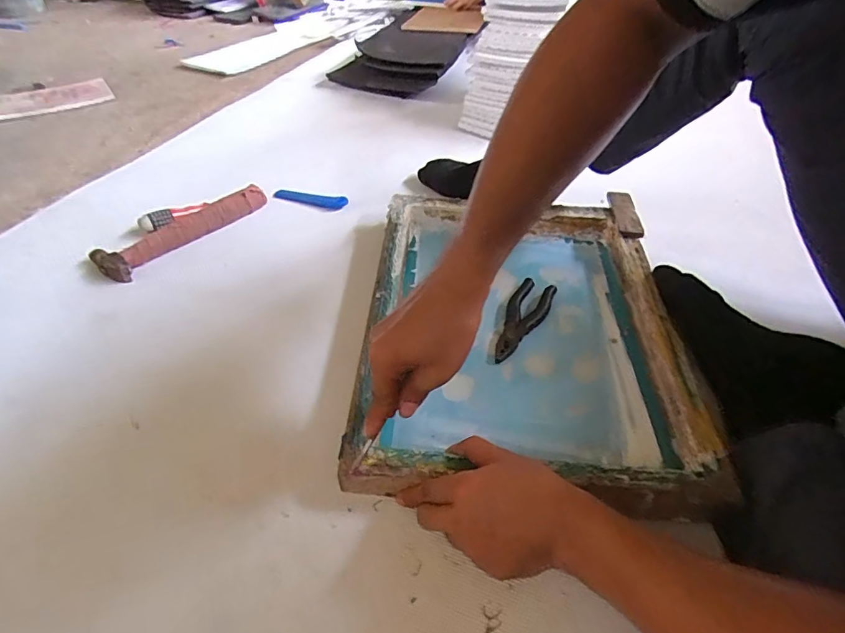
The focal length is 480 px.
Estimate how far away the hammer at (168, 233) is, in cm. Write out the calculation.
Edges: (100, 271), (267, 201)
Real size across the view ≈ 27.5 cm
Size in the image = √((267 − 100)² + (271 − 201)²) = 181 px
Distance from the camera = focal length × real size / size in the image = 480 × 27.5 / 181 = 72.9 cm
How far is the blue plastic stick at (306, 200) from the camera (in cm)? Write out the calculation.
Edges: (272, 196), (347, 205)
Real size across the view ≈ 12.9 cm
Size in the image = √((347 − 272)² + (205 − 196)²) = 76 px
Distance from the camera = focal length × real size / size in the image = 480 × 12.9 / 76 = 81.5 cm
